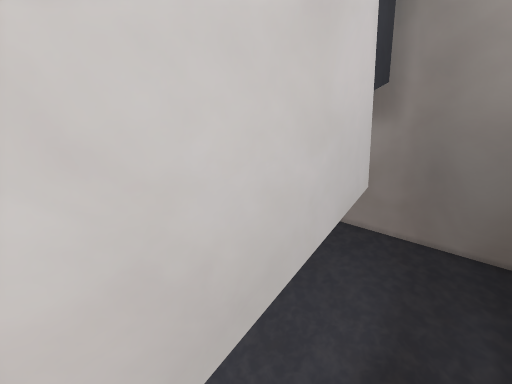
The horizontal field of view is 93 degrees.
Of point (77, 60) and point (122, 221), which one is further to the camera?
point (122, 221)

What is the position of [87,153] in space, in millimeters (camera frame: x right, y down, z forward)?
(-114, -26, 165)

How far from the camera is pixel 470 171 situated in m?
1.150

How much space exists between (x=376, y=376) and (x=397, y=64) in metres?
1.342

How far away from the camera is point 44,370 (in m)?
0.172

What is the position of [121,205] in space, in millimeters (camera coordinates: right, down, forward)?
(-104, 10, 189)

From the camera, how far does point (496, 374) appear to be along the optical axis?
879 mm

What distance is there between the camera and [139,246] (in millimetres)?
206

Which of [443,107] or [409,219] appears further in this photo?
[409,219]

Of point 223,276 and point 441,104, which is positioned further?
point 441,104

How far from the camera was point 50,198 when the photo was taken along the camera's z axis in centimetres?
15.5

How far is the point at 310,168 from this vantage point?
40.0 cm

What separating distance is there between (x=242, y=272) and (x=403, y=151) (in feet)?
4.297

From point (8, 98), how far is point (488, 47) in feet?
4.603

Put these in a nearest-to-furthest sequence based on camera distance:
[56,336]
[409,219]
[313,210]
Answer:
[56,336]
[313,210]
[409,219]

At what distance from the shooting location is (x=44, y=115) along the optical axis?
0.145 m

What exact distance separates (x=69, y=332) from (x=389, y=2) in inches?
49.21

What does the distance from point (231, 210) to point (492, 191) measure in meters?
1.411

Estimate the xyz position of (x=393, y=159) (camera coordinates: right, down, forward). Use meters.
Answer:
(0.764, -0.181, 1.352)

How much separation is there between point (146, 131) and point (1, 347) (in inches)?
6.56

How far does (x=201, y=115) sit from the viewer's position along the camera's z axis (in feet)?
0.741

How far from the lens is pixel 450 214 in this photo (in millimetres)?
1290

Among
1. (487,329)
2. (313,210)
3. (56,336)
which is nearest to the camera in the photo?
(56,336)
